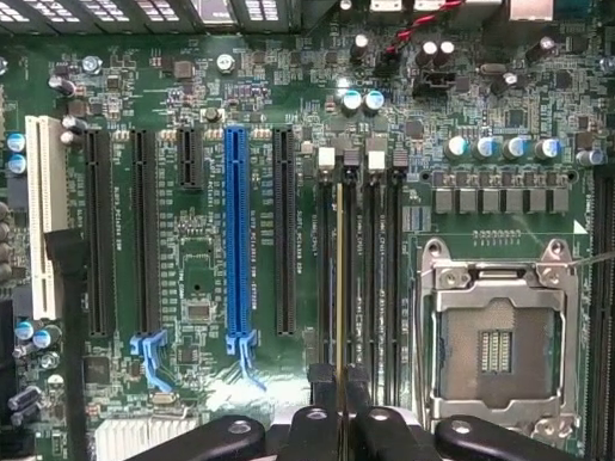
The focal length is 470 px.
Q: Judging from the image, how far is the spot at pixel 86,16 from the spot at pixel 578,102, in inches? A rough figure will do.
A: 8
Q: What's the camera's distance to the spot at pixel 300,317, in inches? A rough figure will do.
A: 8
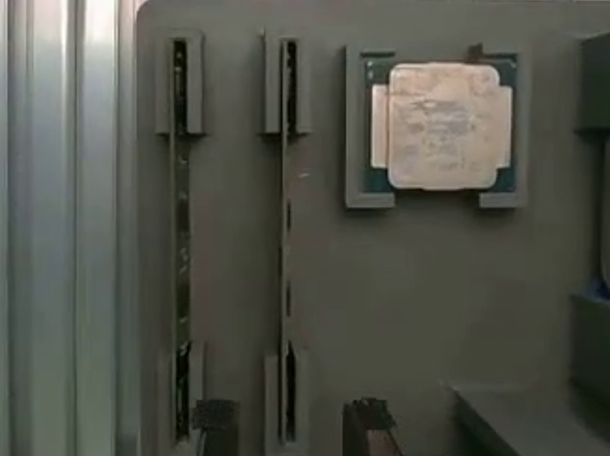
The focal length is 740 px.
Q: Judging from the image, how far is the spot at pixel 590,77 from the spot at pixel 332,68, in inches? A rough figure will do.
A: 4
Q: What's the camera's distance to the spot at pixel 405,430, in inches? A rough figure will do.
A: 11
